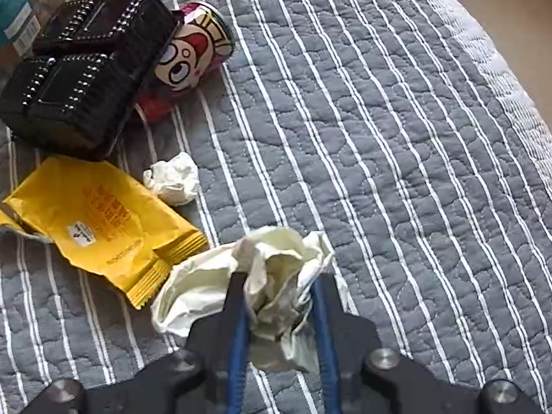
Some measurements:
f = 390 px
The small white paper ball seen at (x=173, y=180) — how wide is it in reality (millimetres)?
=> 31
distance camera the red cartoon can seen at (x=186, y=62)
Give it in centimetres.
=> 23.7
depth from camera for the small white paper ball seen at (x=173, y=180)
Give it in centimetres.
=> 23.1
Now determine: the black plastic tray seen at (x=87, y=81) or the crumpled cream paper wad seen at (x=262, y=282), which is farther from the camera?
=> black plastic tray
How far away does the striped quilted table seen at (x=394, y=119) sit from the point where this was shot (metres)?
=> 0.277
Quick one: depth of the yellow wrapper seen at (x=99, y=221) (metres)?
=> 0.219
